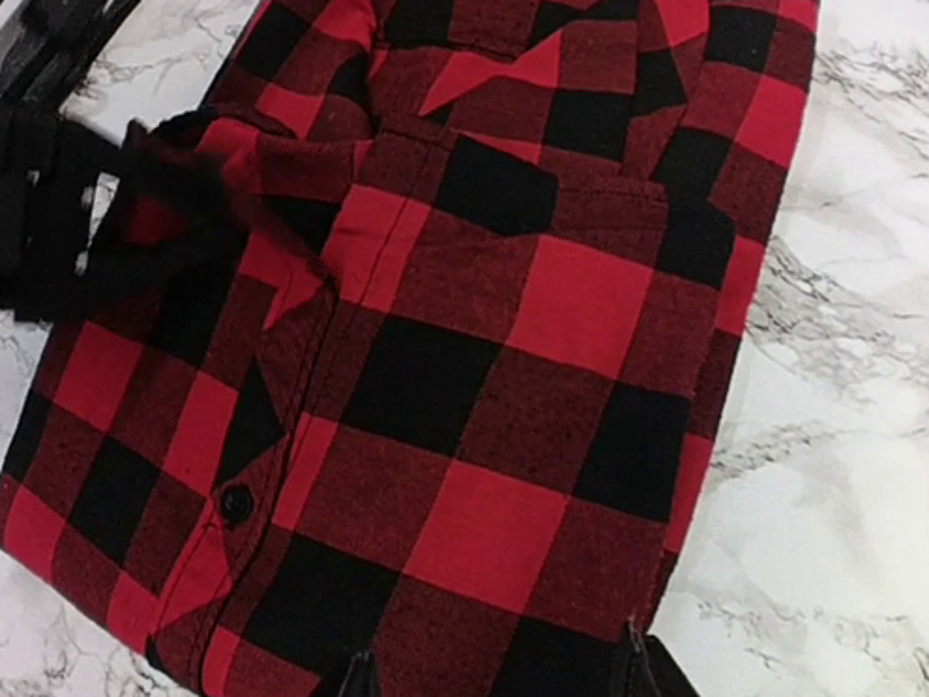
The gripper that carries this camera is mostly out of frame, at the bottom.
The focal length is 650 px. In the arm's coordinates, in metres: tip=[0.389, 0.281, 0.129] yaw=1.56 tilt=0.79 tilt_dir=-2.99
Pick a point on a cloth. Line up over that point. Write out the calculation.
Cloth: at (508, 325)
Going straight down, the gripper lands at: (531, 628)
Offset right in the picture: about -0.004 m
Offset up in the picture: about 0.096 m
Picture right, in the arm's axes = (cos(yaw), sin(yaw)) = (cos(1.56), sin(1.56)) = (0.011, 1.000)
Picture up, in the arm's axes = (-sin(yaw), cos(yaw)) = (-1.000, 0.011)
Move = offset right * picture right + offset up * picture up = -0.004 * (0.011, 1.000) + 0.096 * (-1.000, 0.011) = (-0.096, -0.003) m
New position = tip + move = (0.389, 0.281) + (-0.096, -0.003) = (0.293, 0.278) m
Distance to move = sqrt((-0.096)^2 + (-0.003)^2) = 0.096 m
Lined up already (within 0.02 m)? 0.096 >= 0.02, so no
